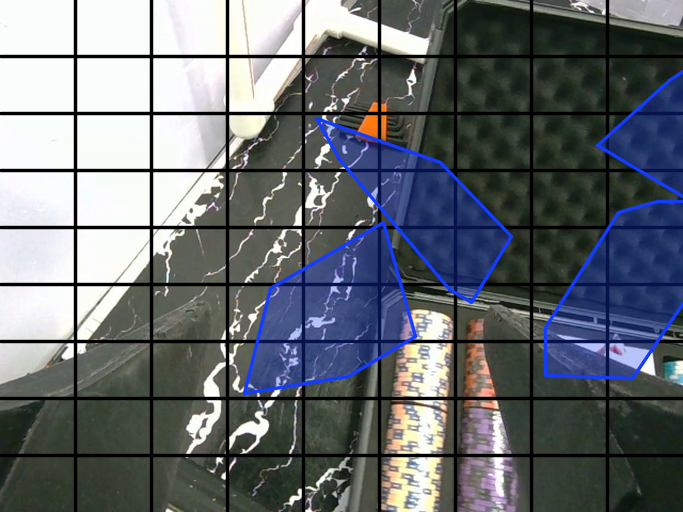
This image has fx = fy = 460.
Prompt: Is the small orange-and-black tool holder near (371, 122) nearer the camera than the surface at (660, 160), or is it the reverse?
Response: surface at (660, 160)

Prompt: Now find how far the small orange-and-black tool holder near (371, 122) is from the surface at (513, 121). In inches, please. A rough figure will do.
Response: 7

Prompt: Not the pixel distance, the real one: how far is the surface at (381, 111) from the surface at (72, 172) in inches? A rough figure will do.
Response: 12

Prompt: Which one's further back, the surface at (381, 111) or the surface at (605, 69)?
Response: surface at (381, 111)

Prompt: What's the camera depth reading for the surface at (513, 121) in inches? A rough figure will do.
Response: 13

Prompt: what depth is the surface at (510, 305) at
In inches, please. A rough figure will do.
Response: 14

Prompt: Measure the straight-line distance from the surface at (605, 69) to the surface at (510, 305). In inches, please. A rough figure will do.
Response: 7

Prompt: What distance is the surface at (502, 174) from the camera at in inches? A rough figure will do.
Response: 14

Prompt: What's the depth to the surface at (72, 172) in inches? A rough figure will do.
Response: 13

